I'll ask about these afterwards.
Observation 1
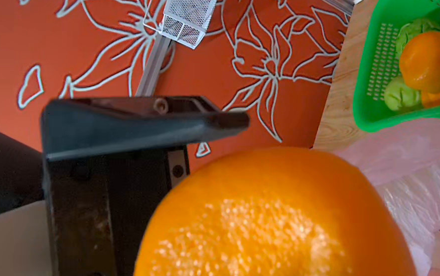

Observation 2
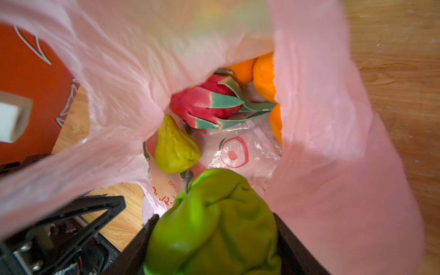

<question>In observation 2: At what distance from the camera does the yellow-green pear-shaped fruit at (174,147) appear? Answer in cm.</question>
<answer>22.7 cm</answer>
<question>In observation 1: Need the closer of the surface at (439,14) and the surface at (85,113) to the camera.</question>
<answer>The surface at (85,113)</answer>
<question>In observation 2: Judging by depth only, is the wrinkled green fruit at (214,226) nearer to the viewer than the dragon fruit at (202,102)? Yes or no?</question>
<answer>Yes</answer>
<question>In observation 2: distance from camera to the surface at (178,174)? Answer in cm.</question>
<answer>25.8 cm</answer>
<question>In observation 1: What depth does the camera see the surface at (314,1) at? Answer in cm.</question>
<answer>87.7 cm</answer>
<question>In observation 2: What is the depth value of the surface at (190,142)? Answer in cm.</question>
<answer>24.4 cm</answer>
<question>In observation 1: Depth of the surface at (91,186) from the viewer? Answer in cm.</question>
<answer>14.0 cm</answer>
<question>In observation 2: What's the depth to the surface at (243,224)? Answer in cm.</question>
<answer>7.1 cm</answer>
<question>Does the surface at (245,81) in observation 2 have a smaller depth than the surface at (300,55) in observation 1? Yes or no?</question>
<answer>Yes</answer>
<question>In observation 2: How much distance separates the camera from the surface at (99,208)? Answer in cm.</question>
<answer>14.8 cm</answer>
